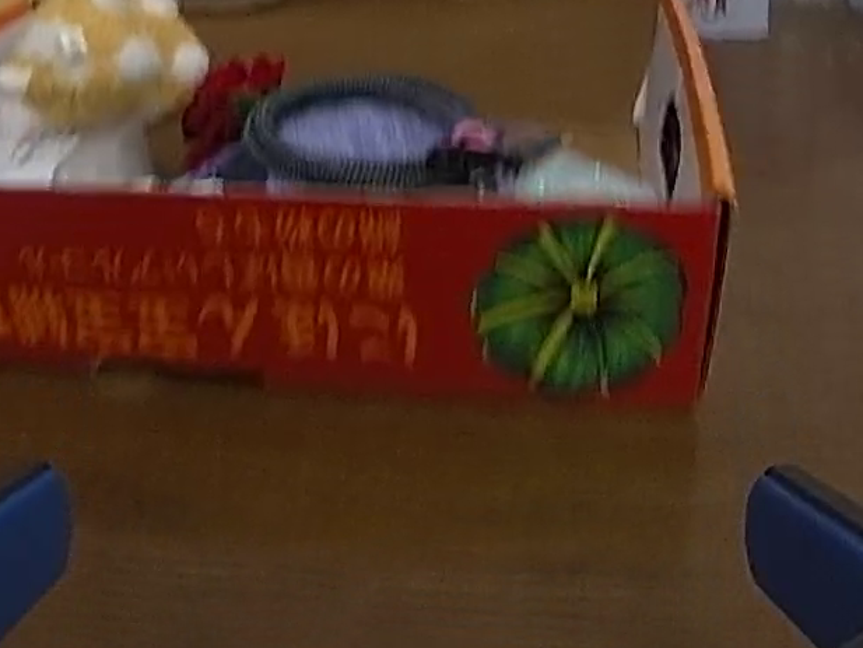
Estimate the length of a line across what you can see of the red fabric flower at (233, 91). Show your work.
Actual span ≈ 5.3 cm
Endpoints: (186, 153), (262, 55)
Span in pixels = √((262 - 186)² + (153 - 55)²) = 124 px
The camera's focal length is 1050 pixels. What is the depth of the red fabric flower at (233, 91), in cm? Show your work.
Depth = focal length × actual span / span in pixels = 1050 × 5.3 / 124 = 44.9 cm
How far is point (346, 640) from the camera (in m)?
0.232
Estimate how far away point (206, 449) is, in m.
0.297
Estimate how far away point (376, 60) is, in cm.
50.2
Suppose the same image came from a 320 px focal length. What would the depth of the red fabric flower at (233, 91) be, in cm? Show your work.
Depth = focal length × actual span / span in pixels = 320 × 5.3 / 124 = 13.7 cm
